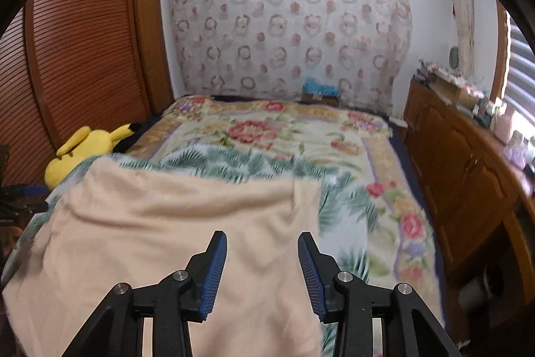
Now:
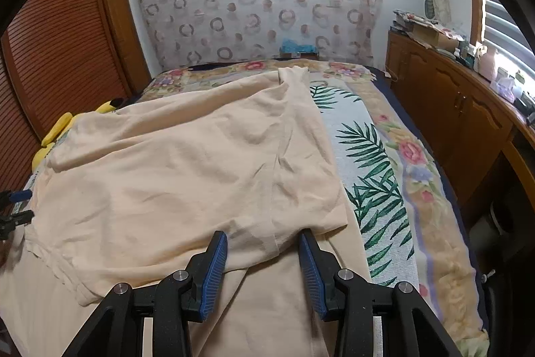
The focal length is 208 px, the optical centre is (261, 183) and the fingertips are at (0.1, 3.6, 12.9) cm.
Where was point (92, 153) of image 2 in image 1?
[109, 219]
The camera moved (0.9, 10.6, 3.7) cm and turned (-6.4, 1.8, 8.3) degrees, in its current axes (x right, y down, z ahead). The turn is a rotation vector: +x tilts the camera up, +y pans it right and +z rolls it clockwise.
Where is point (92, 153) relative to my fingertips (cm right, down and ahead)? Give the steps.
In image 1: (109, 219)
Lens distortion: too large to triangulate
Depth ≈ 21.8 cm
Right of the camera ≈ -24.0 cm
Down from the camera ≈ -4.3 cm
Offset = (right, down, depth) − fingertips = (-24.0, -4.3, 21.8) − (0.1, 3.6, 12.9) = (-24.1, -7.9, 8.9) cm
If I closed now, would that point be between the fingertips? no
